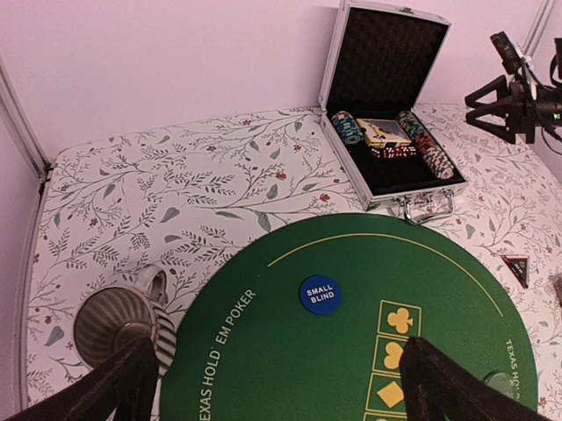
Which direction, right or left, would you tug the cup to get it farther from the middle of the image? Left.
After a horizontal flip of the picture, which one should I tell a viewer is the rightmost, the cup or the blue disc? The cup.
